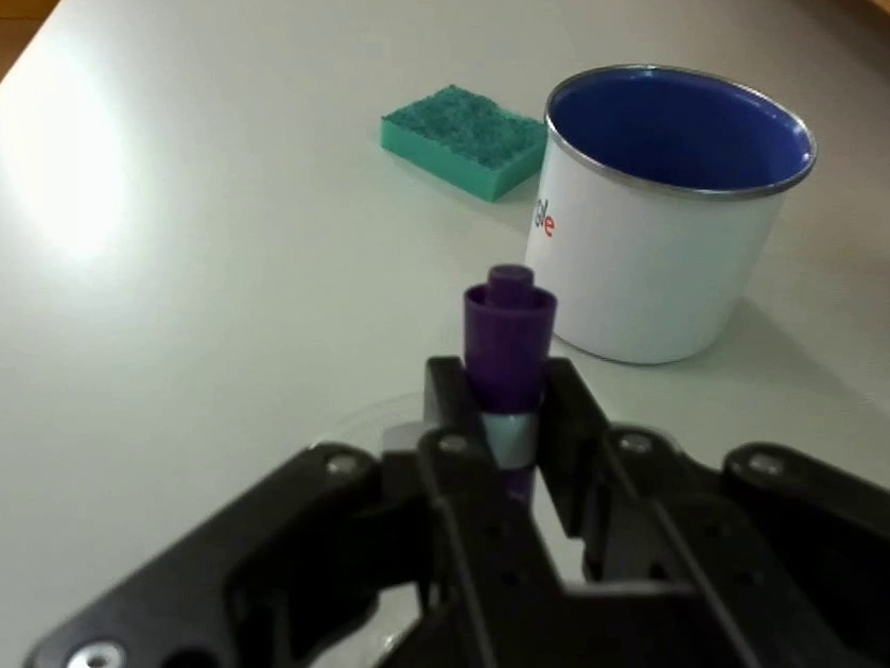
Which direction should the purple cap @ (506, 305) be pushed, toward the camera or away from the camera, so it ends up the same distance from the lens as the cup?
away from the camera
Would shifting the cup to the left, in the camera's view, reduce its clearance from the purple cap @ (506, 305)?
yes
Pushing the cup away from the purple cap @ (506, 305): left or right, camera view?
right
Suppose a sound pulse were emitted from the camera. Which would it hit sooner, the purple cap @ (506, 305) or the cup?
the purple cap
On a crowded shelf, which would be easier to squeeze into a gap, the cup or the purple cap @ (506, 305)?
the purple cap
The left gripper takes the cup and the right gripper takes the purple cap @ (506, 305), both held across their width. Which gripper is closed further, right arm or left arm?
right arm
